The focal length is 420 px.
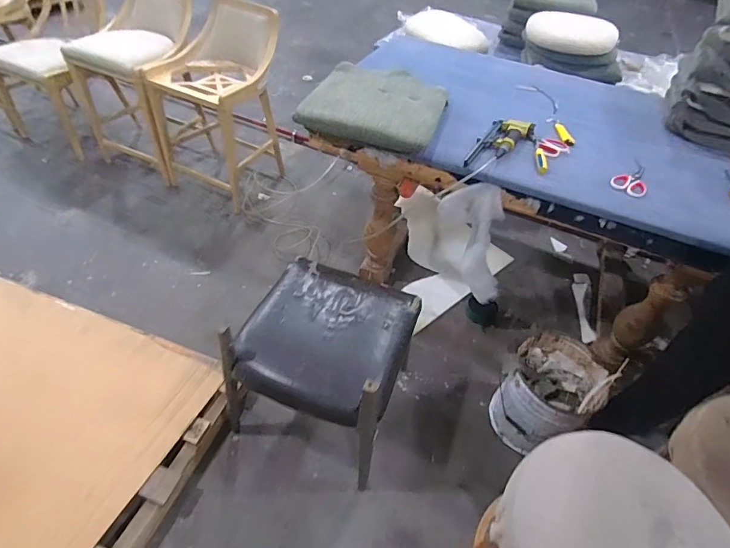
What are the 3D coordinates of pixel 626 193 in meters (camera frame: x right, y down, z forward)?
(0.799, -0.247, 1.271)

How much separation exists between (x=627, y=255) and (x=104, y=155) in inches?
114.07

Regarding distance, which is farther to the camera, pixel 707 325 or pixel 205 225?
pixel 205 225

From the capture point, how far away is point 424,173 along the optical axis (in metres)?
1.422

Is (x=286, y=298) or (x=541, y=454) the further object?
(x=286, y=298)

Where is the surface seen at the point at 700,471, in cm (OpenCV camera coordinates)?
(74.7, 44.1, 92.3)

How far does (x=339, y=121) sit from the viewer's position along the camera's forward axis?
1310mm

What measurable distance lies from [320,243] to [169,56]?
1131 millimetres

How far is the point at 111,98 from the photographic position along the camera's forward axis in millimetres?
2352

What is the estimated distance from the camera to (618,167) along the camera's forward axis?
136.7 centimetres

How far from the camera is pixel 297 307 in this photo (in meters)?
1.231

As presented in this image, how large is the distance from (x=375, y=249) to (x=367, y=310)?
638 millimetres

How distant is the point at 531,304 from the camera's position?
1.996 metres

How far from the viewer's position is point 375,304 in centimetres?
127.9

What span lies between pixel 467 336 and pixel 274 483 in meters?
0.936

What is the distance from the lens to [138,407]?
1.367 m

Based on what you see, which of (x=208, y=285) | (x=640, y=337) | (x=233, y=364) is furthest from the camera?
(x=208, y=285)

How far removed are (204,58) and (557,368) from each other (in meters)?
2.152

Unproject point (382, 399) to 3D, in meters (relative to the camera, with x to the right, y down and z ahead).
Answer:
(0.047, 0.339, 1.138)

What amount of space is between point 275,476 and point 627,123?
1770mm

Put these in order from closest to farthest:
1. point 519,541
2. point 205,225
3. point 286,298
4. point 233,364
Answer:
1. point 519,541
2. point 233,364
3. point 286,298
4. point 205,225

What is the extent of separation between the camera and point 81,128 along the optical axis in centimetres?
239.2

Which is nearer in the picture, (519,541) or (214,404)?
(519,541)
